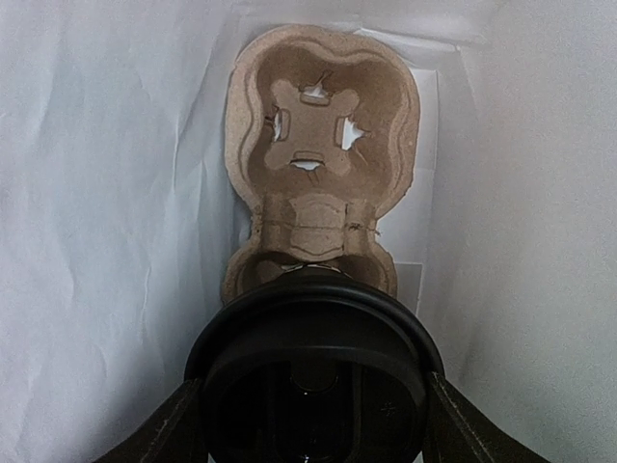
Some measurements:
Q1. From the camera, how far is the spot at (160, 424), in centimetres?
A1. 6.6cm

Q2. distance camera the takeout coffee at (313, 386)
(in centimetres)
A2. 8.9cm

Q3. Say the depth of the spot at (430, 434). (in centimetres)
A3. 8.5cm

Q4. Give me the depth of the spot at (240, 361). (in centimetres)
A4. 7.6cm

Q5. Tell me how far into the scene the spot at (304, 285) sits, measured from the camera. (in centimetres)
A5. 9.1cm

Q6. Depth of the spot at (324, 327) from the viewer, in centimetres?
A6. 8.1cm

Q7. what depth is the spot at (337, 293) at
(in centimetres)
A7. 9.1cm

